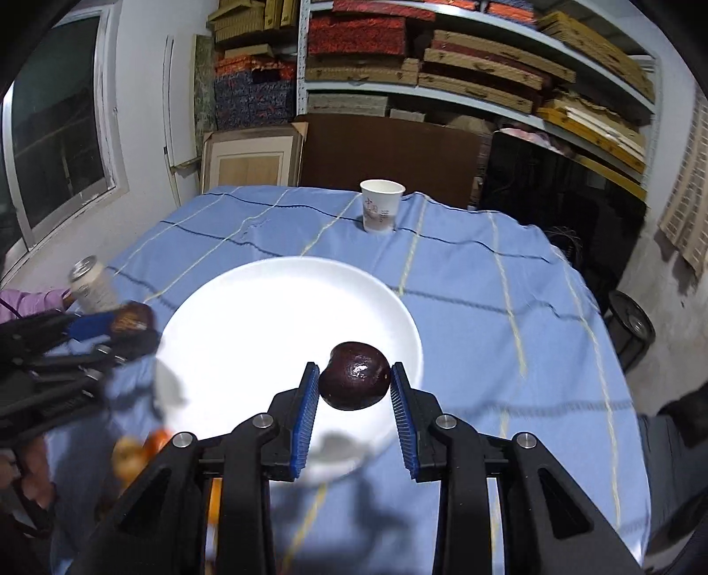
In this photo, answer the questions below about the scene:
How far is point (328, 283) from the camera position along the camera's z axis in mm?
319

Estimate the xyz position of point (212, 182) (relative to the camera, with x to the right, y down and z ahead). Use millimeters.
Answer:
(-818, -686, 1296)

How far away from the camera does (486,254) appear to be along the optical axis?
433 mm

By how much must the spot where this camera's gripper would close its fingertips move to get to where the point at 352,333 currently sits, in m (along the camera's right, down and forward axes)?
(-0.004, -0.004, 0.151)

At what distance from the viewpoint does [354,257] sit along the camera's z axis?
409mm

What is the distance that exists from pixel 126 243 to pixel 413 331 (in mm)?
1467

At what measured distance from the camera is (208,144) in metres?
1.201

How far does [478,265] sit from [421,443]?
395mm

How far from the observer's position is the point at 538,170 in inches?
34.94

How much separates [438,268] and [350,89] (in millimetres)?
1117

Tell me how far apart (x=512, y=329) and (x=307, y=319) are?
248 millimetres

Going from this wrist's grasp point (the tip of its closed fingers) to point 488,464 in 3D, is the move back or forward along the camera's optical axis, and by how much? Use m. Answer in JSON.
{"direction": "back", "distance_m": 0.068}

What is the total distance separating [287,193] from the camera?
1.888ft

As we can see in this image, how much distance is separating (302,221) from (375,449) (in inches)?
16.43

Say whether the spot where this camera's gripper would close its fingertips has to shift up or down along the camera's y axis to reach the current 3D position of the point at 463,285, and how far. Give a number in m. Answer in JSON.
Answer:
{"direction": "up", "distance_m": 0.061}

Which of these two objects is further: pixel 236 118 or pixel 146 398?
pixel 236 118

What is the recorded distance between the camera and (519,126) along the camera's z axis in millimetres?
911

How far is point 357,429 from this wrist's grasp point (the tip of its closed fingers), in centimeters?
9.7

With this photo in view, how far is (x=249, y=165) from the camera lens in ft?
4.008

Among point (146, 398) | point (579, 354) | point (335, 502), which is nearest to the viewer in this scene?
point (335, 502)

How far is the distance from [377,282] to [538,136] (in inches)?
50.43

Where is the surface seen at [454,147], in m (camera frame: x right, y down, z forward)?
(0.445, -0.698, 1.028)

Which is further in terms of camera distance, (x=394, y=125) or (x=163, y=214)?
(x=163, y=214)

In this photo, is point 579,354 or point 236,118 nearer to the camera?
point 579,354

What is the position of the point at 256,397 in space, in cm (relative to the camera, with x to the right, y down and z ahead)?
(-8.9, 8.6, 22.4)

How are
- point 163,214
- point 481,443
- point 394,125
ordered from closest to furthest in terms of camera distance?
point 481,443, point 394,125, point 163,214

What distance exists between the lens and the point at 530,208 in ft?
3.281
